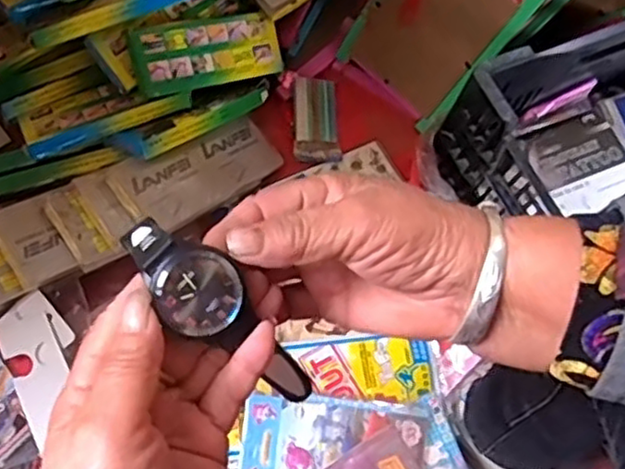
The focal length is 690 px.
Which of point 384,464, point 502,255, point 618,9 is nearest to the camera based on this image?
point 502,255

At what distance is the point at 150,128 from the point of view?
0.741m

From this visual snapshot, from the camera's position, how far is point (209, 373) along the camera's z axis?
0.294 meters

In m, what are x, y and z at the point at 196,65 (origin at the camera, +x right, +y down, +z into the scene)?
(-0.127, -0.185, 0.743)

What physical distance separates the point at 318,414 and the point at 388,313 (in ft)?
1.187

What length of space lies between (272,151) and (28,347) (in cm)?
36.5

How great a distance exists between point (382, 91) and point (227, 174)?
0.236 meters

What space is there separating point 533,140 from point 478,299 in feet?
1.921

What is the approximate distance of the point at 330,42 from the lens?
895 mm

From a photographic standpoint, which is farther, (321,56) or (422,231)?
(321,56)

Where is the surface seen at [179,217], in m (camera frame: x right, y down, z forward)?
(-0.141, -0.018, 0.721)

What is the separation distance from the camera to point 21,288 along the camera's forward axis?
0.666m

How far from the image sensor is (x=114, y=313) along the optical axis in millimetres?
272

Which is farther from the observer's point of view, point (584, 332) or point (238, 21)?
point (238, 21)

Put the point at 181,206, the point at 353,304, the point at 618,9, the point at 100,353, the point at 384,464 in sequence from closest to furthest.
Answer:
the point at 100,353
the point at 353,304
the point at 384,464
the point at 181,206
the point at 618,9

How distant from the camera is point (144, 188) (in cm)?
70.7

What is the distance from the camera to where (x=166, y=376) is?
0.285 meters

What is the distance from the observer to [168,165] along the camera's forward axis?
739mm

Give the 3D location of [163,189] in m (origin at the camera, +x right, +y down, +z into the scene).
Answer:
(-0.158, -0.048, 0.722)

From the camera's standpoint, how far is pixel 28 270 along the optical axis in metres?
0.664

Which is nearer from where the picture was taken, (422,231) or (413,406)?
(422,231)

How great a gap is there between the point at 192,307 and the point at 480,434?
0.450 metres

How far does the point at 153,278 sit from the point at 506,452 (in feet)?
1.597
